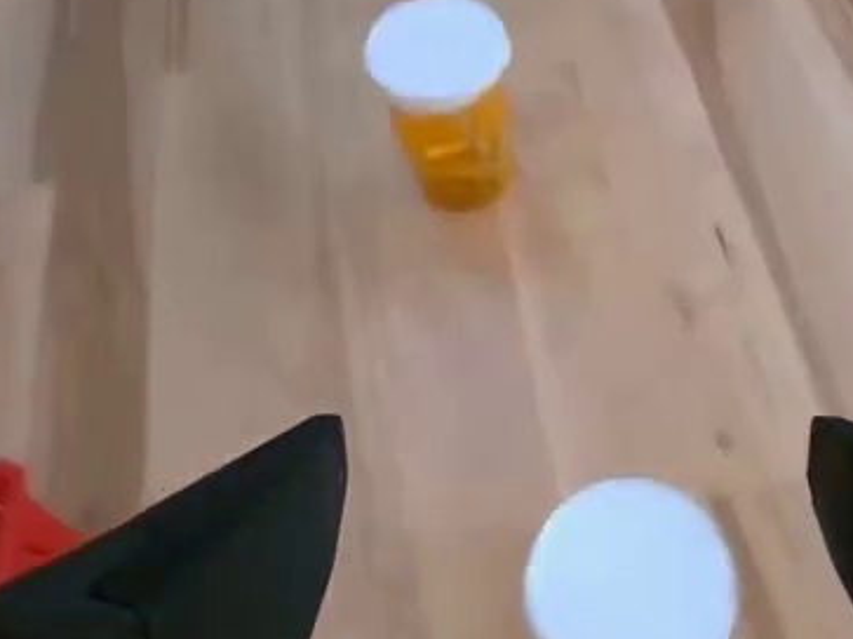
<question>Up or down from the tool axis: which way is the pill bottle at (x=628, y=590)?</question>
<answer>The gripper should go down.</answer>
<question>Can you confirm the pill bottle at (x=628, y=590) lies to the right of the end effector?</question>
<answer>Yes</answer>
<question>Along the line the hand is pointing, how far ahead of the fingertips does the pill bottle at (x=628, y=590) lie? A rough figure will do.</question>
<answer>0.04 m more.</answer>
